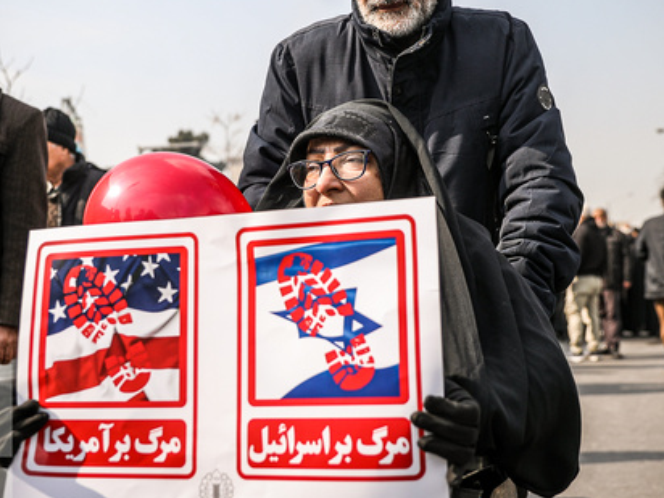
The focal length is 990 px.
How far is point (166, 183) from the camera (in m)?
2.261
